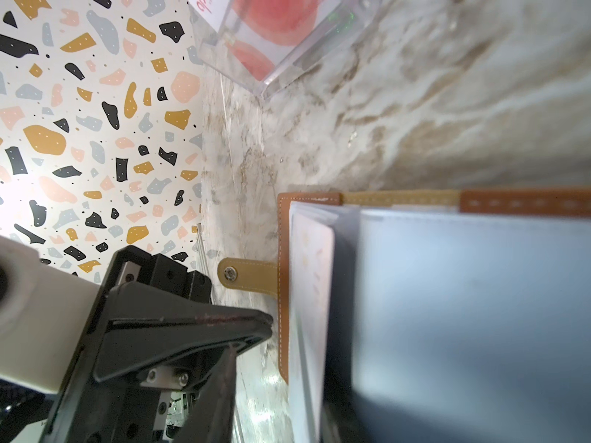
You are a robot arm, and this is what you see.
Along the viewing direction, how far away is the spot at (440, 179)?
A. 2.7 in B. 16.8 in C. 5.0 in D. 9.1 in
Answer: A
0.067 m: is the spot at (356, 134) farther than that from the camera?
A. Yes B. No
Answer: A
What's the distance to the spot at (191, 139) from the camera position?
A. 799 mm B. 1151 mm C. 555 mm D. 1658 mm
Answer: C
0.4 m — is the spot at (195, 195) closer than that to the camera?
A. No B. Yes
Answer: A
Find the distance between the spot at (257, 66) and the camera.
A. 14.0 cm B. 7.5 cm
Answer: A
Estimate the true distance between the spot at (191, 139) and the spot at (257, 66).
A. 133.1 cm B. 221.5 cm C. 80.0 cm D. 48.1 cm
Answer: D
